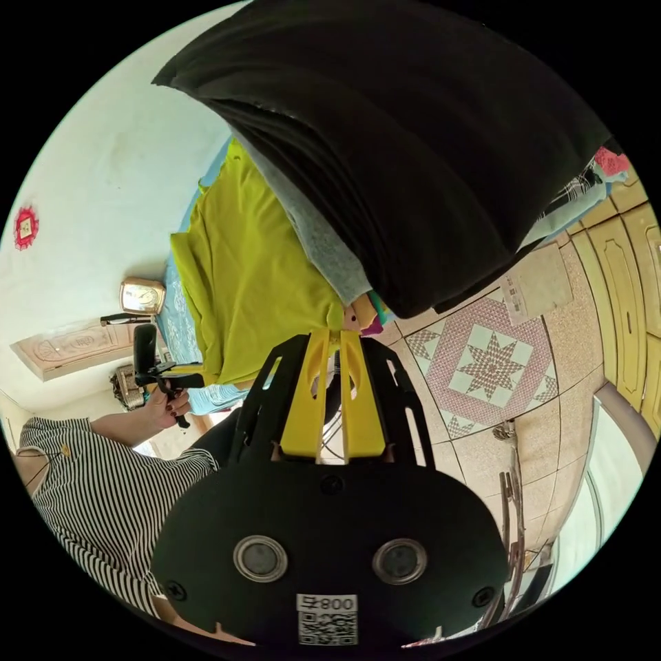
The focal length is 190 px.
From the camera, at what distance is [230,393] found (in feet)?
2.13

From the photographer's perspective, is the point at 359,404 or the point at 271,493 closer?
the point at 271,493

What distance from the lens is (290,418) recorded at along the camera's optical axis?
68 mm

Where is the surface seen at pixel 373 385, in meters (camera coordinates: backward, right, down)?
(-0.081, 0.018, 0.022)

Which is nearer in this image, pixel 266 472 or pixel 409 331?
pixel 266 472

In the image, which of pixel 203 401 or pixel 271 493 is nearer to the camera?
pixel 271 493

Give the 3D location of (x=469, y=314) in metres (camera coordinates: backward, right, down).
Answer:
(-0.628, 0.526, -0.076)

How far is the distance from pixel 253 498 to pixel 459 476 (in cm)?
126.3

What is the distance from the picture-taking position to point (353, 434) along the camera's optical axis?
0.208ft

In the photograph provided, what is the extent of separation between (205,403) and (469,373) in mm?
1245

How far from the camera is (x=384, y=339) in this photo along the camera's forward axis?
0.82m

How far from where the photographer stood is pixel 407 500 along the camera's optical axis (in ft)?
0.13

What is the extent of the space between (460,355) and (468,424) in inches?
13.77

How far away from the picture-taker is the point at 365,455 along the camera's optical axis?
0.06 m

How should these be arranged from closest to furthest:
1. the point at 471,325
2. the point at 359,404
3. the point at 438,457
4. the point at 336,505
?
the point at 336,505 < the point at 359,404 < the point at 471,325 < the point at 438,457

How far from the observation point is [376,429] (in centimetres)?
6.4

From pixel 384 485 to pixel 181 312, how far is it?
1.14 metres

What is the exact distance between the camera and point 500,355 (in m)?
0.59

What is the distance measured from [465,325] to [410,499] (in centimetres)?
78.7

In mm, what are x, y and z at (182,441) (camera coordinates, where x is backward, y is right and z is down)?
(-2095, -2242, 1594)

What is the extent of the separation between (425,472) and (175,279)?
1.23 metres

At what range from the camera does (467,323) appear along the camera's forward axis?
0.64m

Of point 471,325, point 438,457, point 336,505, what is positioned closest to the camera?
point 336,505
